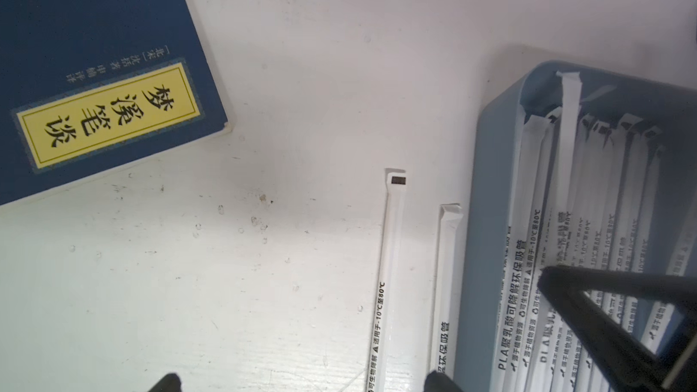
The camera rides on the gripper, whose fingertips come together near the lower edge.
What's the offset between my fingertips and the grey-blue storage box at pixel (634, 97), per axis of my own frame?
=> Right by 229 millimeters, up by 72 millimeters, forward by 157 millimeters.
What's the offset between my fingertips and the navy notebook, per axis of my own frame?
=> Left by 139 millimeters, up by 83 millimeters, forward by 114 millimeters.
